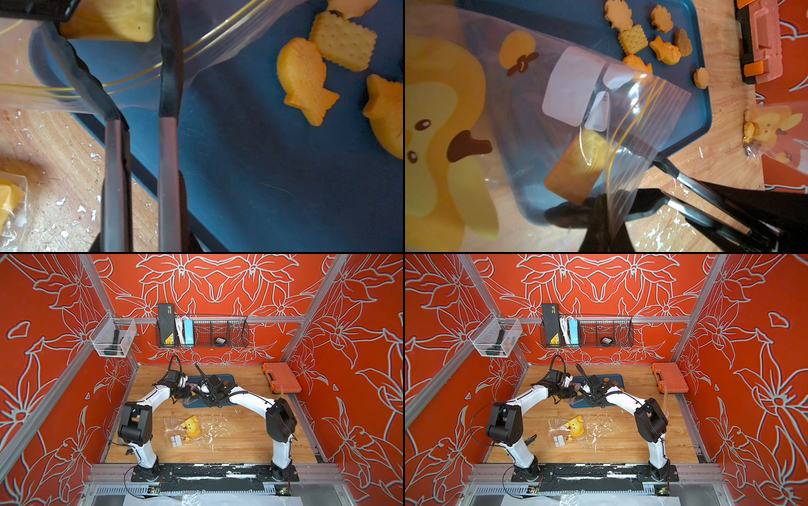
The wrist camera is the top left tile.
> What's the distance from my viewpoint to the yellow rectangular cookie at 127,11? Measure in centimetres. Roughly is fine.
10 centimetres
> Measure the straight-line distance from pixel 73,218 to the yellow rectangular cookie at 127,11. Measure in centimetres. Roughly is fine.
16 centimetres
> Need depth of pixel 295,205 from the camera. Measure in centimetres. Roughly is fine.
21 centimetres
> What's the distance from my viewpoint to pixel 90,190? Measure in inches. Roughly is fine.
7 inches
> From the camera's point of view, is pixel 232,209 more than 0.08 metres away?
yes
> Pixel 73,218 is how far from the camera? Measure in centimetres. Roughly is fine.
17 centimetres
